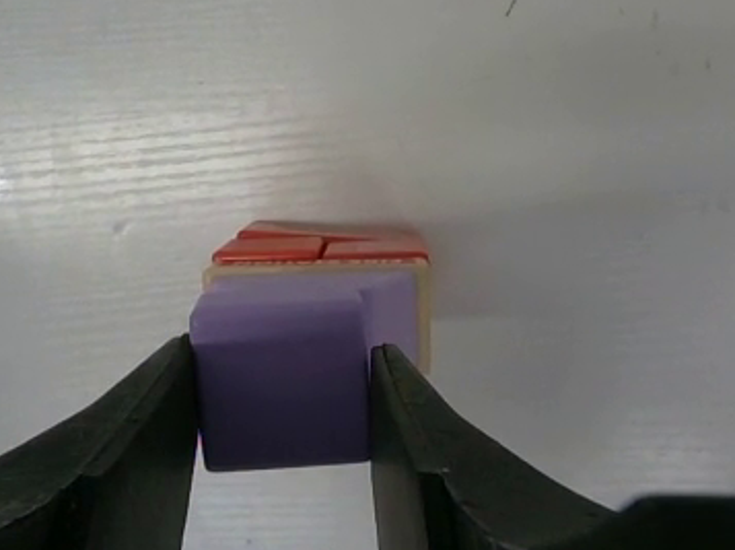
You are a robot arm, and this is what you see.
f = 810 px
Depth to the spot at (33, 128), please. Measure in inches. 10.9 in.
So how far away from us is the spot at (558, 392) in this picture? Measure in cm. 28.9 cm.
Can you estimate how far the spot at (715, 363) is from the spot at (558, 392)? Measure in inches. 2.1 in.
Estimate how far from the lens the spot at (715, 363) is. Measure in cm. 28.6 cm.
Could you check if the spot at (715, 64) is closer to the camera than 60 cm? Yes.
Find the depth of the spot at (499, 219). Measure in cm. 27.9 cm.
